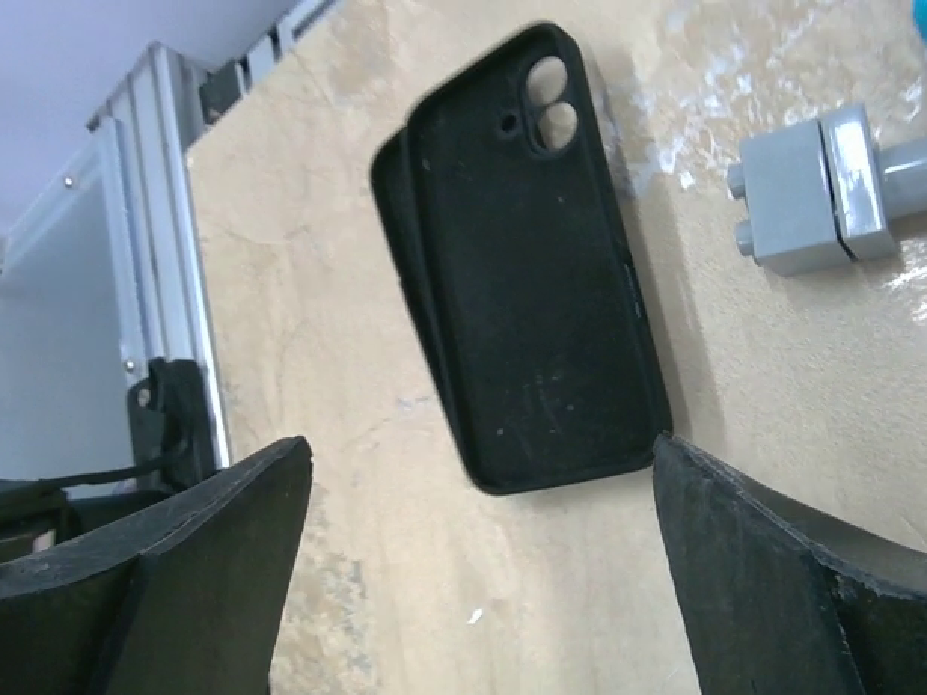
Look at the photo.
Tell me how far into the scene the aluminium rail sits, measured from the camera.
A: 19.1 centimetres
B: 40.9 centimetres
C: 28.0 centimetres
B
If I drew a straight line from the black phone case located at (537, 272) to the aluminium rail located at (152, 198), how long would it be?
A: 29.8 centimetres
B: 14.6 centimetres
A
Compute the depth of the black phone case in camera coordinates.
A: 13.6 centimetres
B: 8.0 centimetres
C: 23.2 centimetres
D: 39.4 centimetres
C
what length is the black phone case
A: 7.6 centimetres
B: 1.8 centimetres
C: 3.7 centimetres
D: 15.7 centimetres
D
